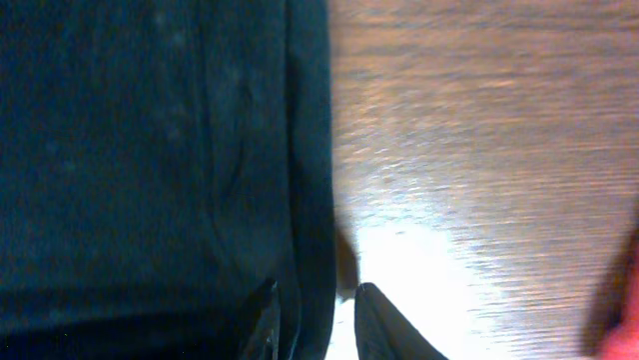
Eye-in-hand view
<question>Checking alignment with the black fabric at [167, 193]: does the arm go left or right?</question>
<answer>Left.</answer>
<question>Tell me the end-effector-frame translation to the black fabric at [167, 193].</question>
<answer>Left 4.0 cm / up 3.1 cm / forward 0.5 cm.</answer>
